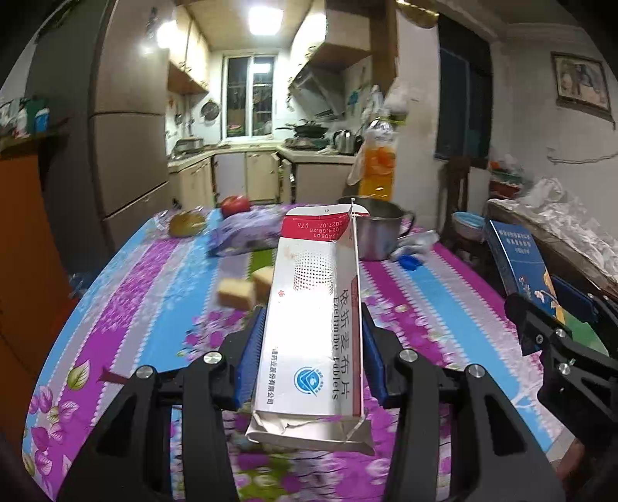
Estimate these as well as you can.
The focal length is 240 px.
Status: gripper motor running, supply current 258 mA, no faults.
Input: At what distance from the camera does pixel (125, 204) appear (inches)?
Output: 25.9 inches.
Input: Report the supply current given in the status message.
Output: The supply current is 258 mA.
Input: What's the distance from my viewpoint to the floral table at (128, 309) (inches)?
Output: Maybe 11.0 inches.
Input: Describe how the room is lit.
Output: The room is lit by a bright ceiling light in the kitchen area.
Input: So how far away from us is pixel (235, 84) in this picture (inches)?
Output: Estimated at 105.3 inches.
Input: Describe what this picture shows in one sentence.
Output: A black gripper holds a white and red box above a table with a striped, flowered cover, with a kitchen in the background.
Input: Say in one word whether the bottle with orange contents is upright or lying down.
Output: Upright
Input: farther from camera: the steel pot at (381, 229) or the white-and-red tablet box at (311, 332)?
Output: The steel pot lies farther out.
